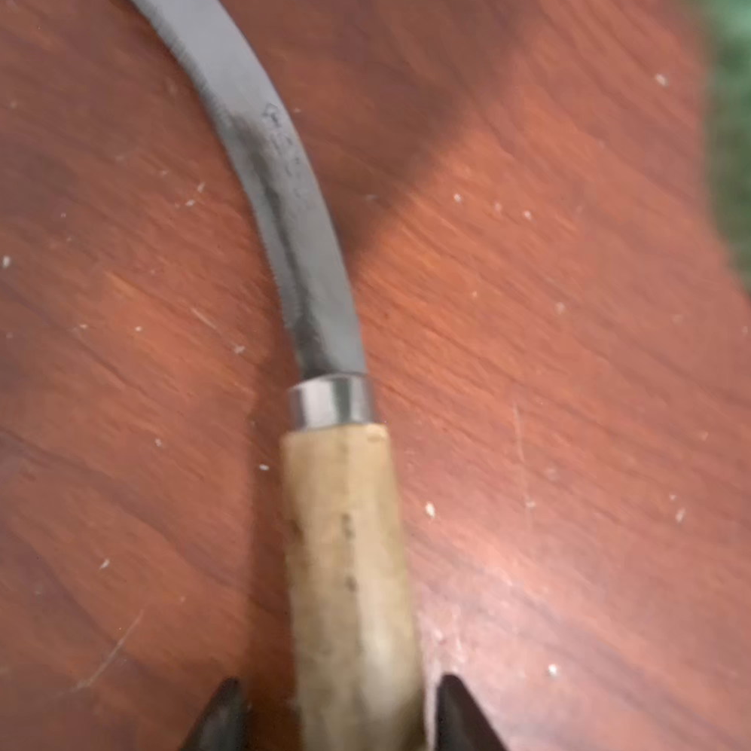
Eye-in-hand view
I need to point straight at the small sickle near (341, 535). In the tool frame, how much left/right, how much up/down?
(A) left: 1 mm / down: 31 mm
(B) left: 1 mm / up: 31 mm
B

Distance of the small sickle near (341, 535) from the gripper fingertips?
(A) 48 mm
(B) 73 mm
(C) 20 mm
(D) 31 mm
D

